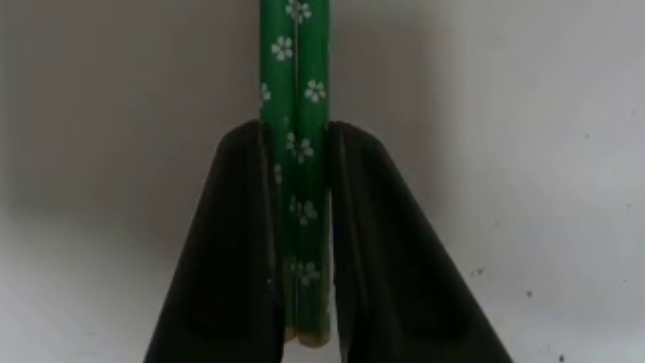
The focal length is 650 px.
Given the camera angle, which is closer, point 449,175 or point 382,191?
point 382,191

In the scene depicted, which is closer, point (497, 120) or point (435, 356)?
point (435, 356)

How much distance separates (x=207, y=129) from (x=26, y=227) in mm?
48

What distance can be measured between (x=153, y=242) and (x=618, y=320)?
0.111 m

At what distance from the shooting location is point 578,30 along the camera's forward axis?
14.7 centimetres

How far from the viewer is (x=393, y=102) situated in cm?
14.6

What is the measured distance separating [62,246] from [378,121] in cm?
7.7

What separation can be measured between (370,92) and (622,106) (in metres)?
0.057

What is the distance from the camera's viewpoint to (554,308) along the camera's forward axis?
160mm

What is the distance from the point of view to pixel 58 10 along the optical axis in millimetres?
132

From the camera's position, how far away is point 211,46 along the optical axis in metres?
0.138

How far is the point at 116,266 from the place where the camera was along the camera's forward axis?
0.147m

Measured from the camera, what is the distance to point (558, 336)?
6.38 inches

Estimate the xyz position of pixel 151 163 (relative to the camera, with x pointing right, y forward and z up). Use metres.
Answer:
(-0.039, 0.142, 0.004)

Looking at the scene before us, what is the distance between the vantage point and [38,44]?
0.437 ft

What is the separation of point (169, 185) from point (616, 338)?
0.112 meters

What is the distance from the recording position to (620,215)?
0.157 m

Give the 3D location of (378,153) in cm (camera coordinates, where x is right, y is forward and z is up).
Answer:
(0.9, 11.2, 0.5)

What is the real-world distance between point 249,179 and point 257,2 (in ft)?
0.159

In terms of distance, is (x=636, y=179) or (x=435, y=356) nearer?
(x=435, y=356)

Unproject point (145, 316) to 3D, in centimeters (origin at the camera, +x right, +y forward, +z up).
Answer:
(-4.2, 15.1, -3.2)
